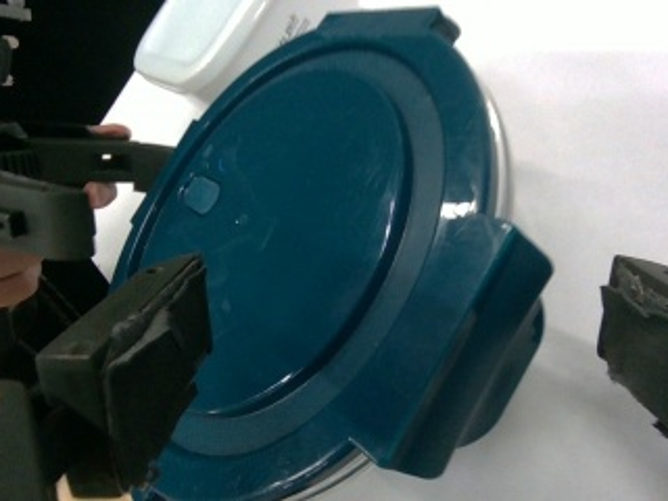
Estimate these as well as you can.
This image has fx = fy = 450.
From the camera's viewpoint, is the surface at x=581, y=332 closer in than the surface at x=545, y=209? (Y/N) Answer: Y
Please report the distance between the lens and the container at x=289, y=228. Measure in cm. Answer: It's 12.1 cm away.
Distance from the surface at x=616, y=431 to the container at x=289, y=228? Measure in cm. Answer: That's roughly 10.2 cm.
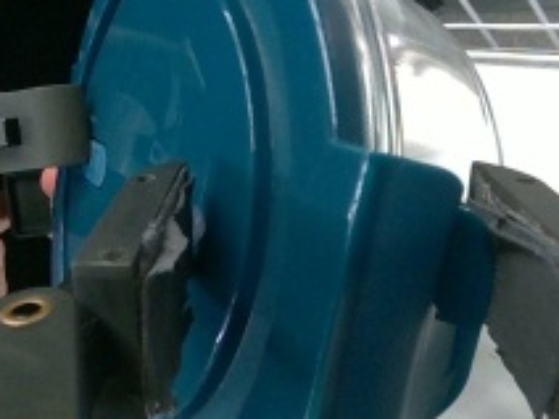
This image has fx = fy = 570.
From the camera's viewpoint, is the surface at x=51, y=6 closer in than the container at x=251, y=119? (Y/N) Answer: N
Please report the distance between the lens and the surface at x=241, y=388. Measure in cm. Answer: It's 9.5 cm away.
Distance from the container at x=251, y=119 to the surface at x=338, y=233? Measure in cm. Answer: That's roughly 2.7 cm.
